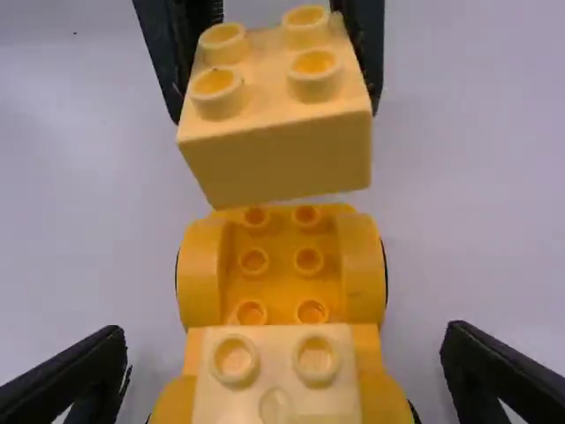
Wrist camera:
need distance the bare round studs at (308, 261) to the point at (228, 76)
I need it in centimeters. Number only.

5.6

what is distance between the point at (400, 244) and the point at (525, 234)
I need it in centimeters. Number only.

4.8

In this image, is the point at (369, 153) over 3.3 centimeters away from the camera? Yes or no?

Yes

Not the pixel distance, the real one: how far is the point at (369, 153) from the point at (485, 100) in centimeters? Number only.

15.5

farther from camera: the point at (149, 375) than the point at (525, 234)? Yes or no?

No

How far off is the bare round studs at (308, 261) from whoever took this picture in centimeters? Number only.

10.0

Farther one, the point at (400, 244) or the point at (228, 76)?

point at (400, 244)

